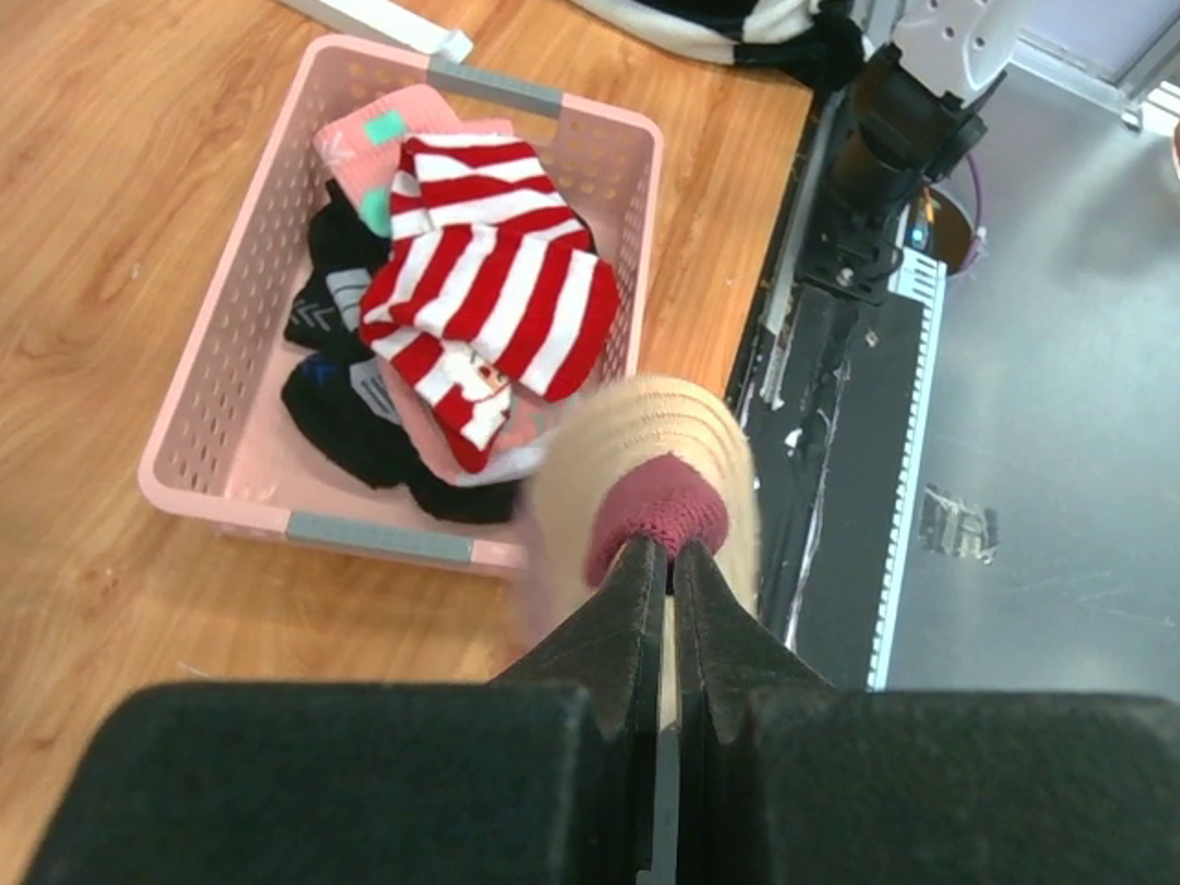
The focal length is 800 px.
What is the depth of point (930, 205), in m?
0.653
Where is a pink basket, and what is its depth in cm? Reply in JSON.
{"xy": [233, 471], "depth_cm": 42.4}
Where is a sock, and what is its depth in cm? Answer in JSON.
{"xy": [330, 395], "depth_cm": 42.0}
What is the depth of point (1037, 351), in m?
0.623
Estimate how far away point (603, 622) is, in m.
0.098
